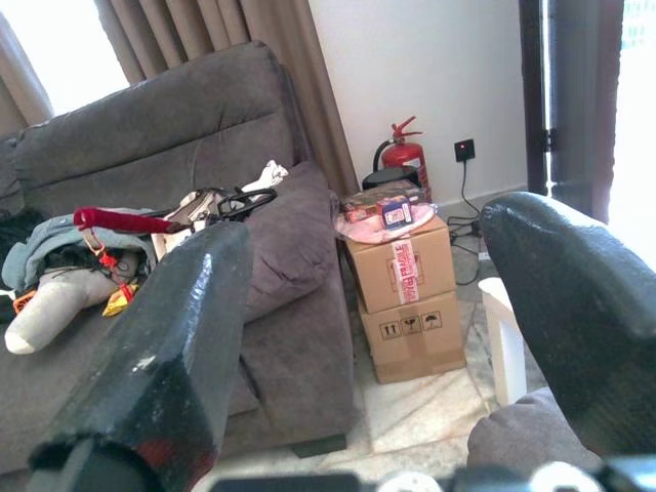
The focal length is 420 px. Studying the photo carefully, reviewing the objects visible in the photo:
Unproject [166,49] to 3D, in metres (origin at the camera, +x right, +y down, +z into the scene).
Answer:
(-0.542, -0.652, 1.363)

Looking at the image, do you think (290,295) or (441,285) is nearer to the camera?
(290,295)

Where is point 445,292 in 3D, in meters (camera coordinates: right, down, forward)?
(0.285, 0.118, 0.999)

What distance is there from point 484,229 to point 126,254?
1.045 meters

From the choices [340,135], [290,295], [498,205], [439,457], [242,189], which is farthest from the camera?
[340,135]

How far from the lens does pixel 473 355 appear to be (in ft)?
3.681

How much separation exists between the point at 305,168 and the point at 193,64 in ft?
1.483

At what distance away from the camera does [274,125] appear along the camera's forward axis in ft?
3.868

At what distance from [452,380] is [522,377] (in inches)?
8.75

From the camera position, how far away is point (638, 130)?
83.4 cm

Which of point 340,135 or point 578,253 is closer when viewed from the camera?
point 578,253

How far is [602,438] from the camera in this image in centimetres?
6.8

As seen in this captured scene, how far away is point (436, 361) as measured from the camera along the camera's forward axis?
3.518 feet

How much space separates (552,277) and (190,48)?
153.3 cm

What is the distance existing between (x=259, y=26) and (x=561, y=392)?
1.472 m

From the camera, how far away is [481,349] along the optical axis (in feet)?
3.710

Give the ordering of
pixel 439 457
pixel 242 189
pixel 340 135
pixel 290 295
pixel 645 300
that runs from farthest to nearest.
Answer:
pixel 340 135, pixel 242 189, pixel 439 457, pixel 290 295, pixel 645 300

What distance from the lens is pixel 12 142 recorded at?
1.301 metres

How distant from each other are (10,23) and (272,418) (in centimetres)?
154.0

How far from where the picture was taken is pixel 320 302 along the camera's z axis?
0.773 meters

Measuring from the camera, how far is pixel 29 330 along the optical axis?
814 millimetres

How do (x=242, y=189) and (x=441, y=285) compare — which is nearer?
(x=441, y=285)

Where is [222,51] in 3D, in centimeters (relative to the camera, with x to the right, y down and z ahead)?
(-30.7, -56.2, 118.8)
